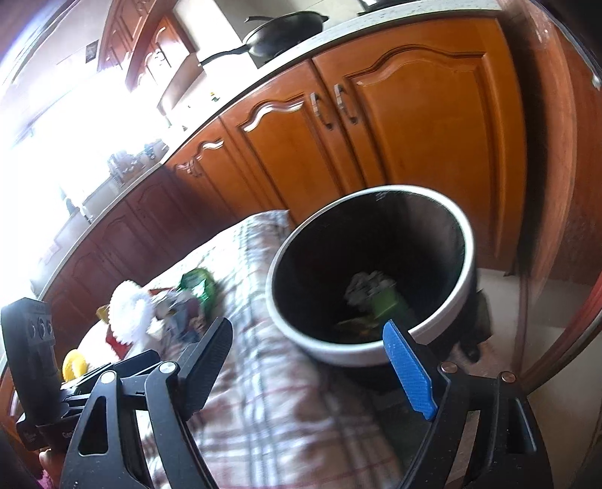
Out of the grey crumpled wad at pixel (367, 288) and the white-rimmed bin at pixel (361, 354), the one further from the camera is the grey crumpled wad.
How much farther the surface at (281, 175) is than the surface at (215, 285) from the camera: 47.7 centimeters.
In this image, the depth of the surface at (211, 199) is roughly 125.1 centimeters.
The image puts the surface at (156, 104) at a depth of 124.8 centimeters.
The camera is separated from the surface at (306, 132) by 59.6 centimeters.
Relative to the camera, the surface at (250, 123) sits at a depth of 67.3 centimeters.
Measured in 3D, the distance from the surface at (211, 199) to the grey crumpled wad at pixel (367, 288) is 119.7 centimeters.
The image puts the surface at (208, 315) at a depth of 28.0 centimeters.
